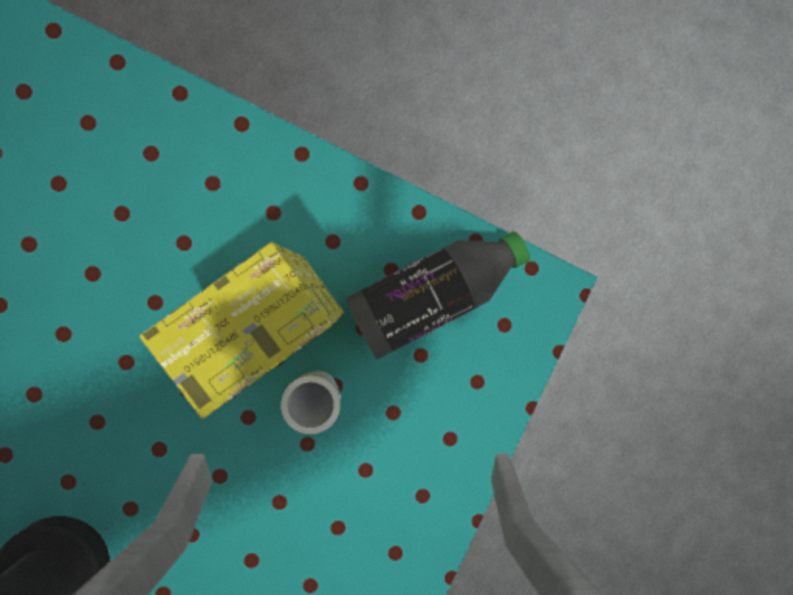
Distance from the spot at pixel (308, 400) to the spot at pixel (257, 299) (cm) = 16.0 cm
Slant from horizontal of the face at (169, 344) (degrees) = 0°
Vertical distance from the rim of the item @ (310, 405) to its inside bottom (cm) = 6.4 cm
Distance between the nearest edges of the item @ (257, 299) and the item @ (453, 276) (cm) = 0.9 cm
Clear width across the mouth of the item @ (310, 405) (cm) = 3.6 cm
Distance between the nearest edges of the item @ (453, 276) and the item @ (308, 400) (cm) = 4.0 cm
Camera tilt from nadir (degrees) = 4°
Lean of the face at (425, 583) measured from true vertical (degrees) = 90°
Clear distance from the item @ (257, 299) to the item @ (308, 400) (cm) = 2.0 cm
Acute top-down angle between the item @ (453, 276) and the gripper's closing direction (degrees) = 28°
